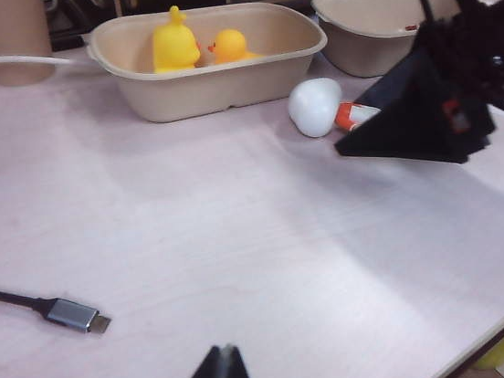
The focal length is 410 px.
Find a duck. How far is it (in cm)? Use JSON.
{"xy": [177, 47], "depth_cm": 33.7}
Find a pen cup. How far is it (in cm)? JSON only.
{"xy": [8, 25], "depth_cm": 31.7}
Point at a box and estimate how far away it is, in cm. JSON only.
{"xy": [278, 33], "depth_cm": 39.1}
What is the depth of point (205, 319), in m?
0.21
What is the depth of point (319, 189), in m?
0.28
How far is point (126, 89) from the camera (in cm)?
30.0
